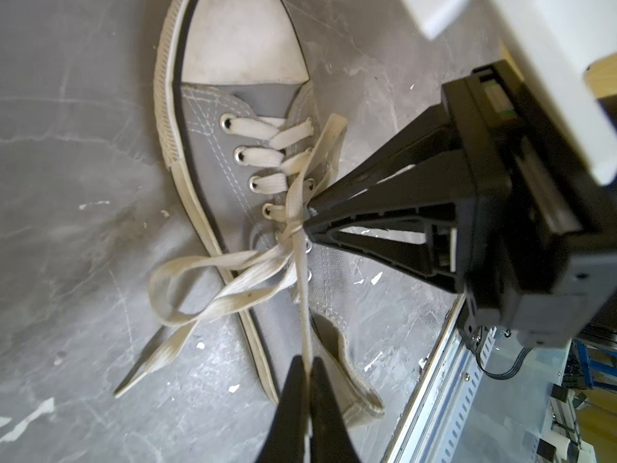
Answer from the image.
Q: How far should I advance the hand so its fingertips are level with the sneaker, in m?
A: 0.071 meters
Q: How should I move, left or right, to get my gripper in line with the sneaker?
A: Left
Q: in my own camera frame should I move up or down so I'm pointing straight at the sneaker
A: Up
